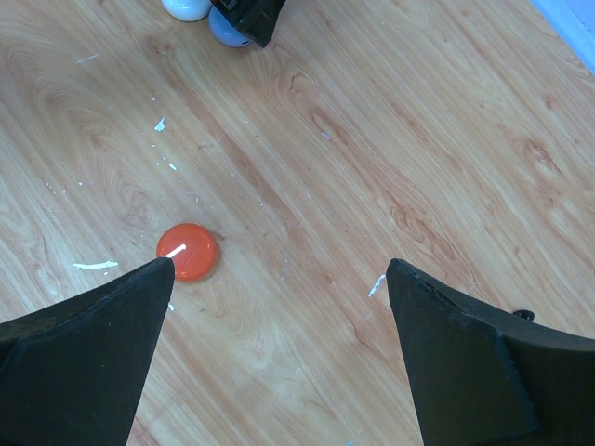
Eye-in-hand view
The camera is separated from the spot at pixel column 137, row 303 by 116 millimetres.
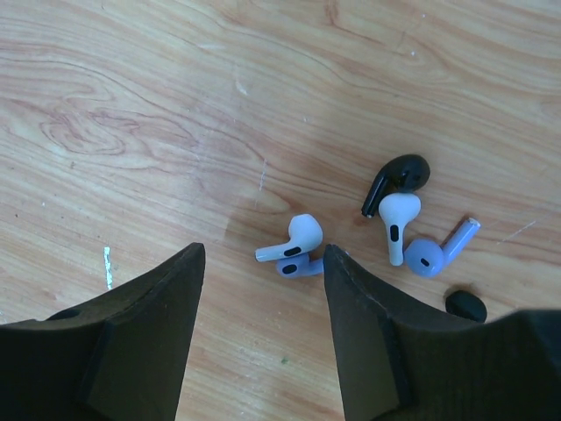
The camera is separated from the spot at pixel column 502, row 83 by 127 millimetres.
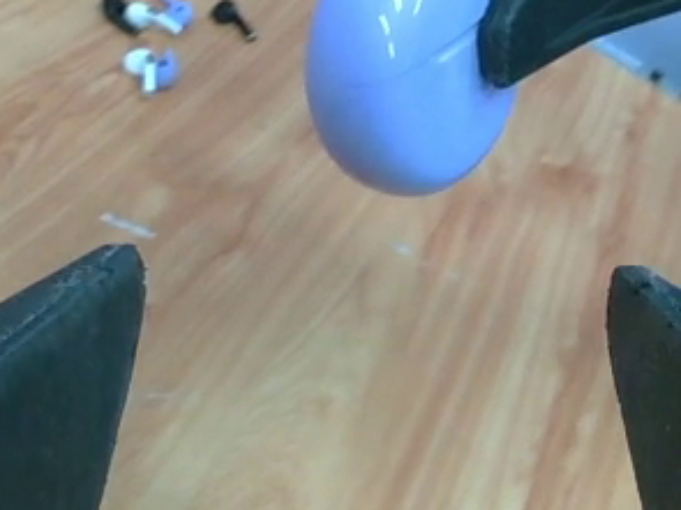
The camera is separated from the spot at pixel column 268, row 432 by 395 millimetres.
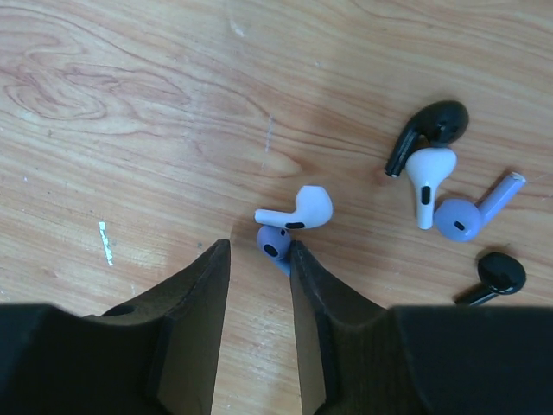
The camera is separated from the spot at pixel column 231, row 282 by 166 millimetres.
